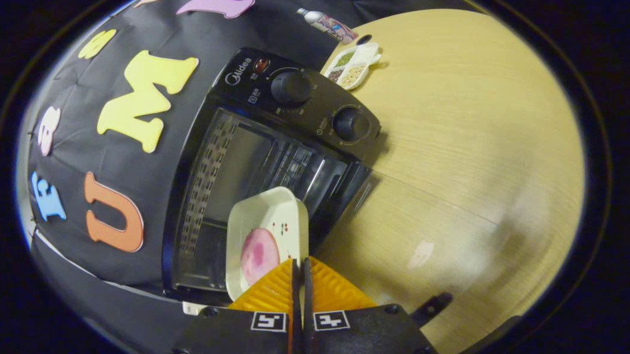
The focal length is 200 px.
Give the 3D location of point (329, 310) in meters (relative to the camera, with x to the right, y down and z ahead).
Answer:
(0.009, 0.069, 0.067)

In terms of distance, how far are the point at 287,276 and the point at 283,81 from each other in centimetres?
15.9

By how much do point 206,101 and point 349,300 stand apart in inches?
6.93

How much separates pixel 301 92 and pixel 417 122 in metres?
0.14

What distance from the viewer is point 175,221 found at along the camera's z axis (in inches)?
5.48

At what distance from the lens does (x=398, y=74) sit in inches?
9.30

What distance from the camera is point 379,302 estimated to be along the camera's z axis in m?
0.15

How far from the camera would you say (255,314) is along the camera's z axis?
55 millimetres

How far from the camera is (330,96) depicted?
6.23 inches

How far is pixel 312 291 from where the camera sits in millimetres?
87

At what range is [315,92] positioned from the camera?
0.488 feet

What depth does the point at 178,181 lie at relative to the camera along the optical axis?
0.13m

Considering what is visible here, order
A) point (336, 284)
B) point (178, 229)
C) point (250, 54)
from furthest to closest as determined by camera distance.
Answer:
point (178, 229)
point (250, 54)
point (336, 284)

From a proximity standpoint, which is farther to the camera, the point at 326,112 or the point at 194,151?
the point at 326,112

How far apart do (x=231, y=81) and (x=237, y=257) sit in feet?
0.74

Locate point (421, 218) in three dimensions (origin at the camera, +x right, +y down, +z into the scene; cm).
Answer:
(10.3, 4.3, 15.8)

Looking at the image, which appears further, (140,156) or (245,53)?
(140,156)

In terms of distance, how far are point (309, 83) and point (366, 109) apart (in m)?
0.08

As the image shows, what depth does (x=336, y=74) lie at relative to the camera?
1.174 ft

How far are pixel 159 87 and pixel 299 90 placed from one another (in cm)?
58.1

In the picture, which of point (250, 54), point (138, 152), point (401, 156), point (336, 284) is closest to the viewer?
point (336, 284)

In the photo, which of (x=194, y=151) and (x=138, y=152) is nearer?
(x=194, y=151)

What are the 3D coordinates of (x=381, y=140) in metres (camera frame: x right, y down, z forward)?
(0.087, -0.054, 0.231)
